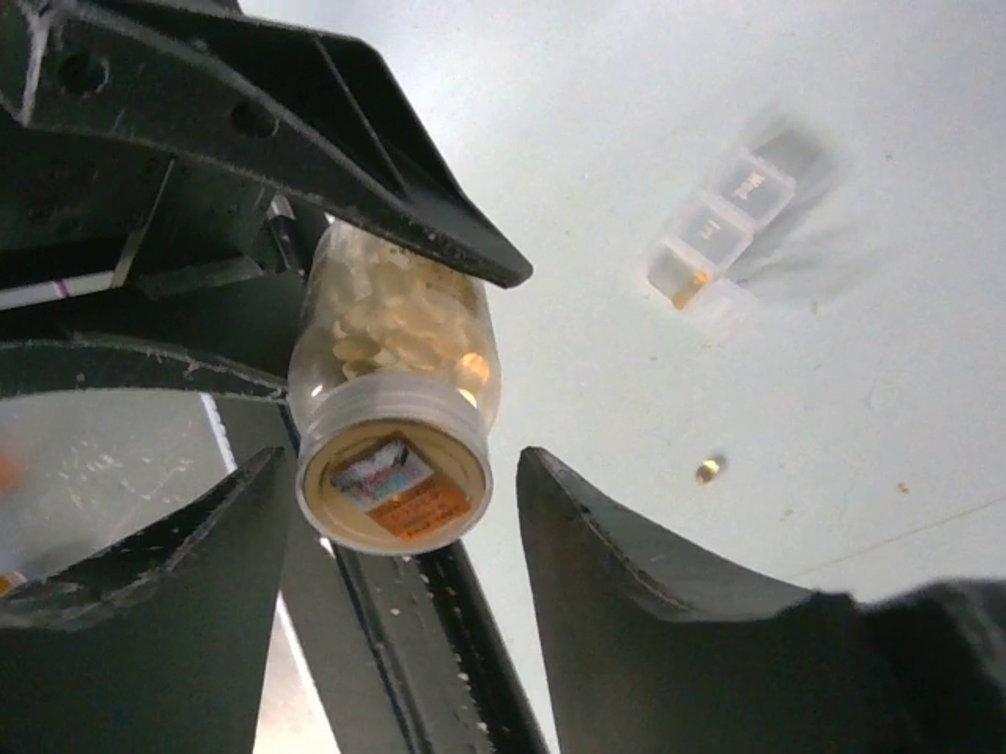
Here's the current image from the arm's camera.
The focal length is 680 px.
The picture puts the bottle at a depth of 5.6 inches.
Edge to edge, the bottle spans 2.0 inches.
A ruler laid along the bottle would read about 2.9 inches.
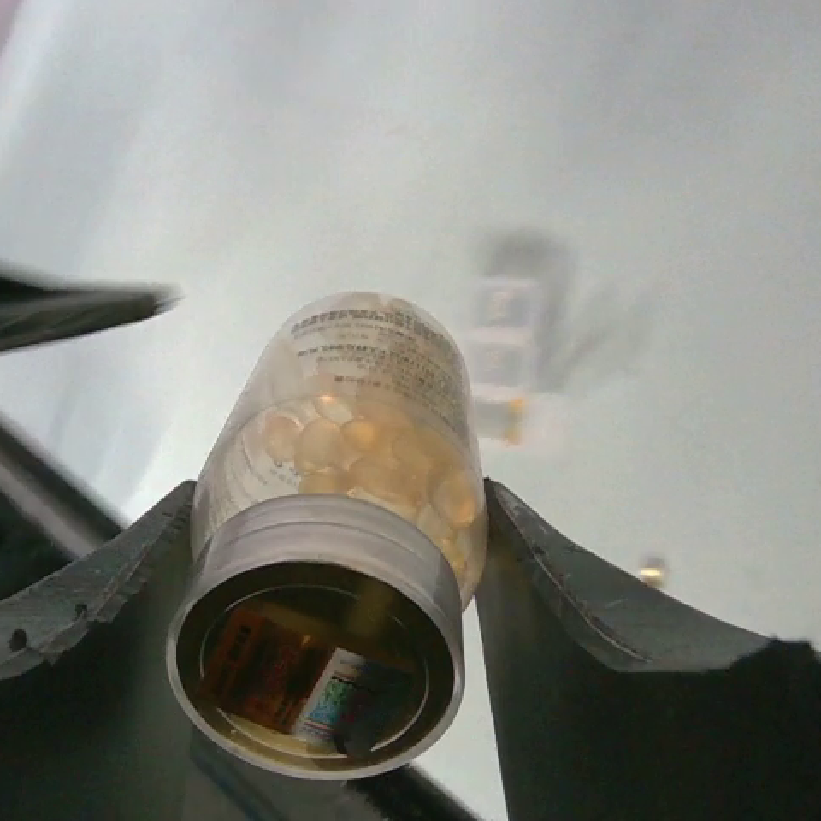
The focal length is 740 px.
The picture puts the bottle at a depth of 4.4 inches.
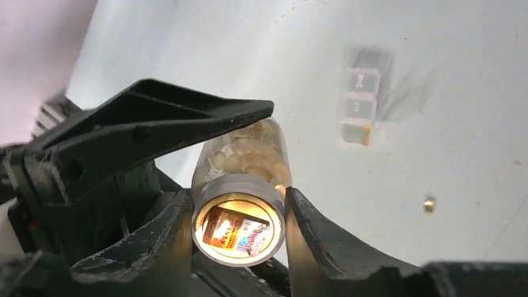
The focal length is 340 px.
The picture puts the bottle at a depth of 5.5 inches.
